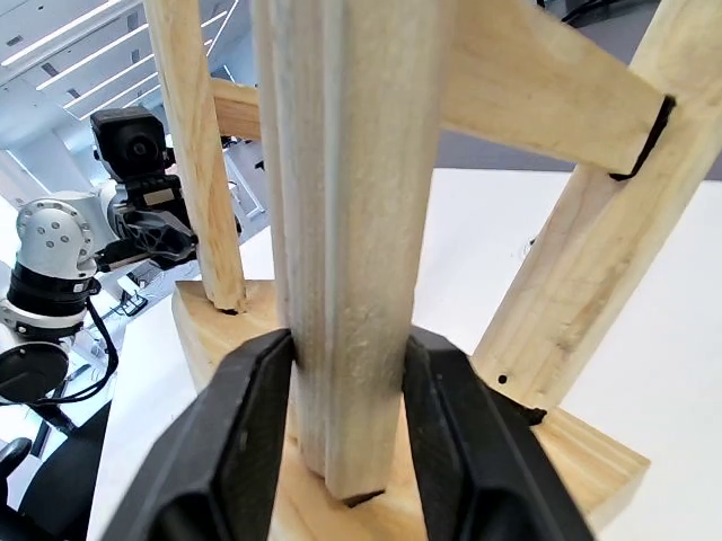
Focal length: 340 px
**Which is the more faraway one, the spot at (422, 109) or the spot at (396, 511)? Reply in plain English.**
That's the spot at (396, 511).

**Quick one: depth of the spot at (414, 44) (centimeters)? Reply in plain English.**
It's about 6.3 centimeters away.

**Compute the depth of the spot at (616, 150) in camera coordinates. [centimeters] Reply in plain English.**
Roughly 11.2 centimeters.

